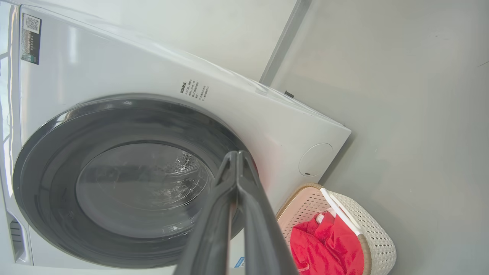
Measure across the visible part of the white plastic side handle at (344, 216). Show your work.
Physical size ~ 11.5 cm
Opposite edges: (320, 188), (359, 234)
Size in pixels = sqrt((359 - 320)**2 + (234 - 188)**2) = 60 px
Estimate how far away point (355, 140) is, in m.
0.535
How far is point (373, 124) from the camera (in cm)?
49.8
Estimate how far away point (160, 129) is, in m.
0.359
